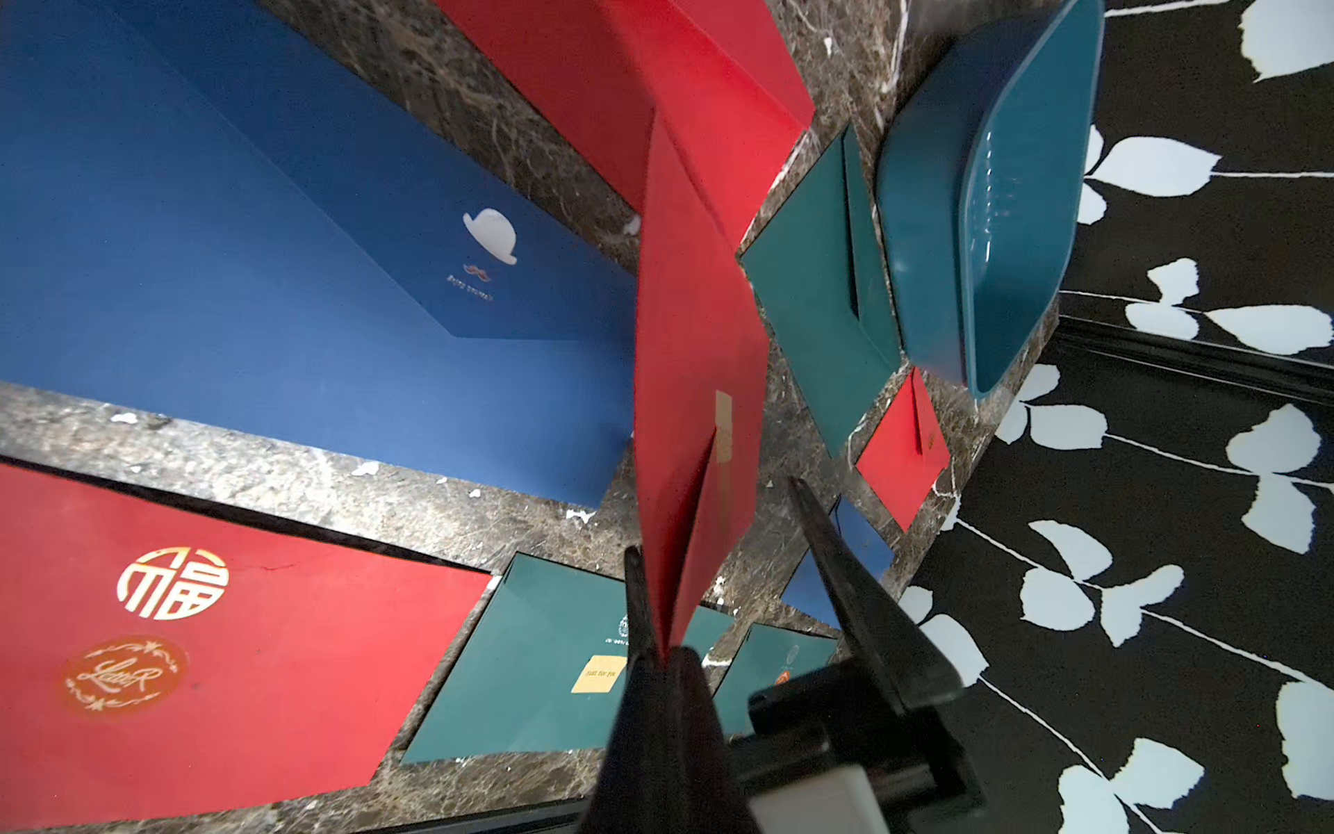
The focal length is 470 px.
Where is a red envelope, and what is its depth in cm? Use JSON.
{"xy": [219, 658], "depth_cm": 16.9}
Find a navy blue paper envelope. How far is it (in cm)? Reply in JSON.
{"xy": [271, 267], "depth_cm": 14.2}
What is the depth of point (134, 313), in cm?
12.8
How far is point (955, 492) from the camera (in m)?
0.674
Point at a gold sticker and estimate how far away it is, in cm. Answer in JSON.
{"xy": [604, 667], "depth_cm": 30.8}
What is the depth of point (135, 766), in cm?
16.3
